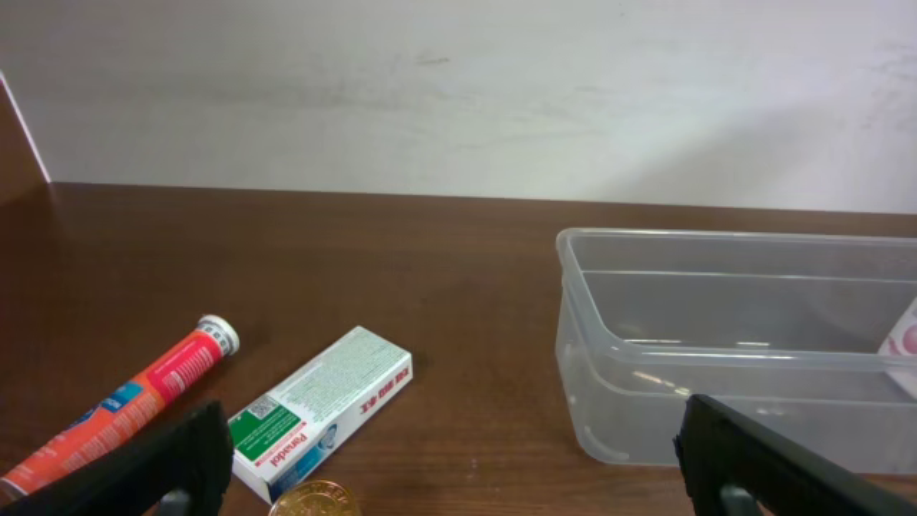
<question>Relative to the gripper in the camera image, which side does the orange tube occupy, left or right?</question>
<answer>left</answer>
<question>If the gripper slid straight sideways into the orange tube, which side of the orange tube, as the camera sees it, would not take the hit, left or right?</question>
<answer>left</answer>
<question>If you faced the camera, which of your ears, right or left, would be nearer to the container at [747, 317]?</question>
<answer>left</answer>
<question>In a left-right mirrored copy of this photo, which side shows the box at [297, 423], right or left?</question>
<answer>right</answer>
